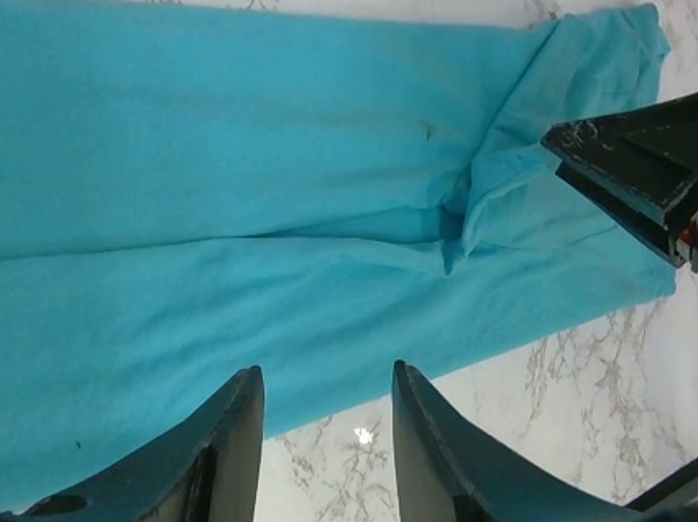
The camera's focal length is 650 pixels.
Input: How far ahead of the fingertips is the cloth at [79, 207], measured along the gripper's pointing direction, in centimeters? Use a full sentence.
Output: The gripper's remaining advance to be level with the cloth at [79, 207] is 12 cm.
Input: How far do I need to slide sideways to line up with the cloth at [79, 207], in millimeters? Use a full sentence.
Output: Measured sideways from the fingers, the position of the cloth at [79, 207] is 104 mm to the left.
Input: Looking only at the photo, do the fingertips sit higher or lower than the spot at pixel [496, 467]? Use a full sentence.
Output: The fingertips are higher in the photo.
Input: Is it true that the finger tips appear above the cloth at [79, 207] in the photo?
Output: No.
